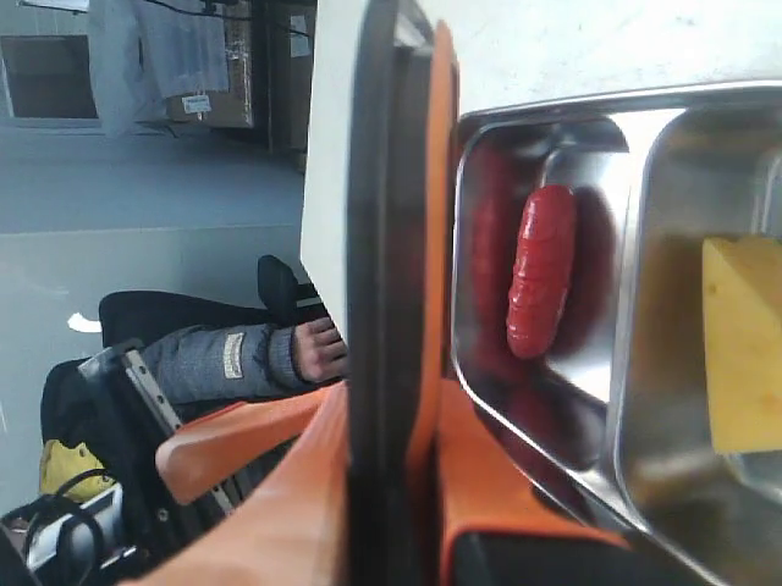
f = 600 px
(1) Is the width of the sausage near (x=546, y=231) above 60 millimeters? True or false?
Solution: False
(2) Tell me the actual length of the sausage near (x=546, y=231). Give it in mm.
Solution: 90
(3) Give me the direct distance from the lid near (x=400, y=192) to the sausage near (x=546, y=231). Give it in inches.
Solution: 9.0
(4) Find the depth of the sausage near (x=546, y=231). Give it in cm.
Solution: 29.4
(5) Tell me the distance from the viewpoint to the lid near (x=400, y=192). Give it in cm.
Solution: 7.7
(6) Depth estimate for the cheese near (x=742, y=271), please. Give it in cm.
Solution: 19.5
